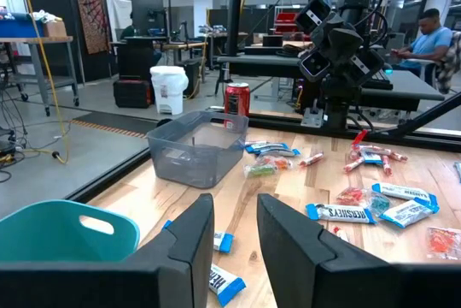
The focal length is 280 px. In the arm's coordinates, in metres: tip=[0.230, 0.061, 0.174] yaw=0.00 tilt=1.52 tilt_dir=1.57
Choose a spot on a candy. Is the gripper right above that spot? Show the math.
Candy: pixel (330, 212)
Spot straight below the gripper: below the picture
Offset right in the picture ≈ 0.165 m
Offset up in the picture ≈ 0.244 m
Picture right, in the arm's axes = (cos(yaw), sin(yaw)) = (cos(0.00), sin(0.00)) = (1.000, 0.000)
Picture up, in the arm's axes = (-sin(yaw), cos(yaw)) = (0.000, 1.000)
Move = offset right × picture right + offset up × picture up = 0.165 × (1.000, 0.000) + 0.244 × (0.000, 1.000) = (0.165, 0.244) m
New position = tip + move = (0.230, 0.061) + (0.165, 0.244) = (0.395, 0.305) m
Distance to move = √(0.165² + 0.244²) = 0.295 m
Lined up (within 0.02 m)? 0.295 ≥ 0.02, so no
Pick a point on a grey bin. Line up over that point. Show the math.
Grey bin: pixel (188, 159)
Spot straight below the gripper: below the picture
Offset right in the picture ≈ -0.048 m
Offset up in the picture ≈ 0.332 m
Picture right, in the arm's axes = (cos(yaw), sin(yaw)) = (cos(0.00), sin(0.00)) = (1.000, 0.000)
Picture up, in the arm's axes = (-sin(yaw), cos(yaw)) = (0.000, 1.000)
Move = offset right × picture right + offset up × picture up = -0.048 × (1.000, 0.000) + 0.332 × (0.000, 1.000) = (-0.048, 0.332) m
New position = tip + move = (0.230, 0.061) + (-0.048, 0.332) = (0.182, 0.393) m
Distance to move = √((-0.048)² + 0.332²) = 0.335 m
Lined up before the move (within 0.02 m)? 0.335 ≥ 0.02, so no
